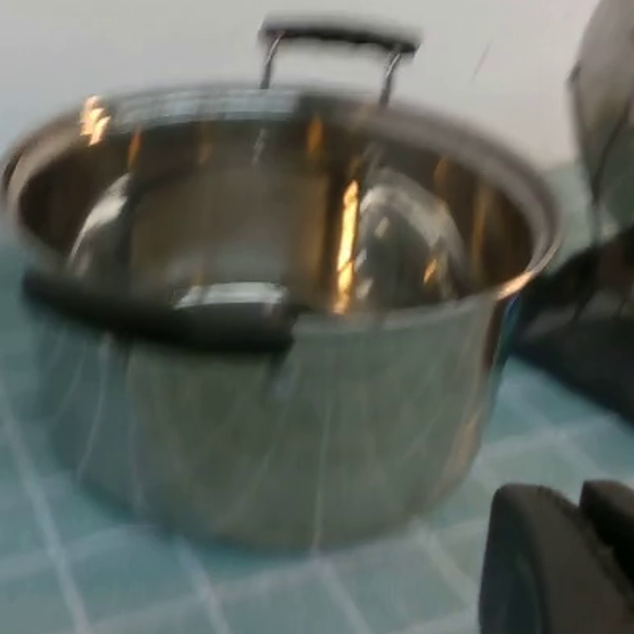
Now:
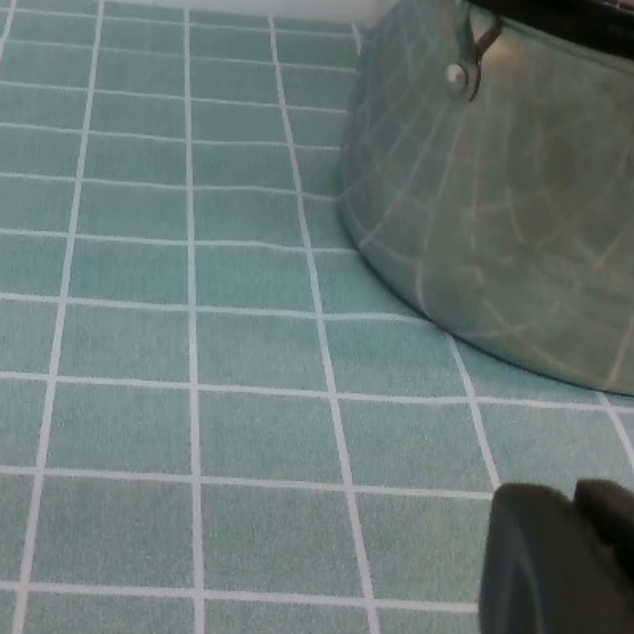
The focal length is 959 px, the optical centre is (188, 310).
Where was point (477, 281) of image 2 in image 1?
[184, 489]
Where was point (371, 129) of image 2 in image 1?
[61, 372]
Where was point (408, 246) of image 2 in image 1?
[120, 468]
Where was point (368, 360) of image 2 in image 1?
[111, 585]
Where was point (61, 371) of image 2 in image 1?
out of view
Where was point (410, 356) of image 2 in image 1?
[147, 568]
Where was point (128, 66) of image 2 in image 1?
out of view
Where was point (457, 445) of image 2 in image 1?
out of view
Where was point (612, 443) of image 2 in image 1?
[330, 598]
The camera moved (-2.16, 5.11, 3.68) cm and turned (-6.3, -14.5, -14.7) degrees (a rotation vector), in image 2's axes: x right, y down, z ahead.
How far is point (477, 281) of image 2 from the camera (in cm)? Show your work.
Match in image 1: (184, 489)
Lens distortion: small
Without the rotation = (184, 489) rotated by (6.3, 14.5, 14.7) degrees = (394, 410)
Shift in y = 410 - 281 = 129 px
Pixels from centre = 410 - 310 = 100 px
Depth = (focal length * move down - pixels from centre * move ahead) / shift = (959 * 5.11 - 100 * 3.68) / 129 = (4900.49 - 368) / 129 = 4532.49 / 129 = 35.1 cm
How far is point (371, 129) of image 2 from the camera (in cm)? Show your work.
Match in image 1: (61, 372)
Lens distortion: small
Without the rotation = (61, 372) rotated by (6.3, 14.5, 14.7) degrees = (305, 264)
Shift in y = 264 - 129 = 135 px
Pixels from centre = 264 - 310 = -46 px
Depth = (focal length * move down - pixels from centre * move ahead) / shift = (959 * 5.11 - (-46) * 3.68) / 135 = (4900.49 - (-169.28)) / 135 = 5069.77 / 135 = 37.6 cm
